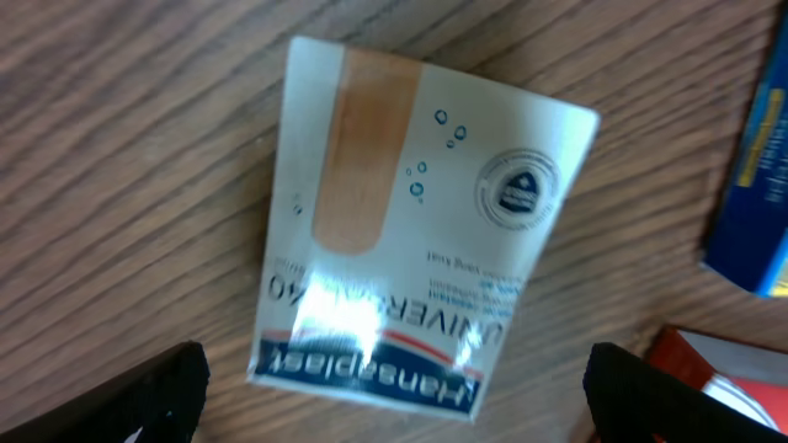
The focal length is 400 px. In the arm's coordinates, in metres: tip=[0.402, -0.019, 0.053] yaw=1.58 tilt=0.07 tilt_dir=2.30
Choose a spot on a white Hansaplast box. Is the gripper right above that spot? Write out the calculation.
White Hansaplast box: at (431, 155)
Where the gripper would land: (385, 304)
Error right in the picture ≈ 0.011 m
Error up in the picture ≈ 0.045 m
Picture right, in the arm's axes = (cos(yaw), sin(yaw)) = (cos(1.58), sin(1.58)) = (-0.009, 1.000)
Picture up, in the arm's axes = (-sin(yaw), cos(yaw)) = (-1.000, -0.009)
Move = error right × picture right + error up × picture up = 0.011 × (-0.009, 1.000) + 0.045 × (-1.000, -0.009) = (-0.045, 0.011) m
New position = tip + move = (0.402, -0.019) + (-0.045, 0.011) = (0.357, -0.008) m
Distance to move = √((-0.045)² + 0.011²) = 0.046 m
Lined up (within 0.02 m)? 0.046 ≥ 0.02, so no
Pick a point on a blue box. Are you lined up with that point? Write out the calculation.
Blue box: at (747, 241)
Where the gripper would land: (385, 304)
Error right in the picture ≈ 0.123 m
Error up in the picture ≈ 0.012 m
Picture right, in the arm's axes = (cos(yaw), sin(yaw)) = (cos(1.58), sin(1.58)) = (-0.009, 1.000)
Picture up, in the arm's axes = (-sin(yaw), cos(yaw)) = (-1.000, -0.009)
Move = error right × picture right + error up × picture up = 0.123 × (-0.009, 1.000) + 0.012 × (-1.000, -0.009) = (-0.013, 0.123) m
New position = tip + move = (0.402, -0.019) + (-0.013, 0.123) = (0.389, 0.104) m
Distance to move = √((-0.013)² + 0.123²) = 0.124 m
Lined up (within 0.02 m)? 0.124 ≥ 0.02, so no
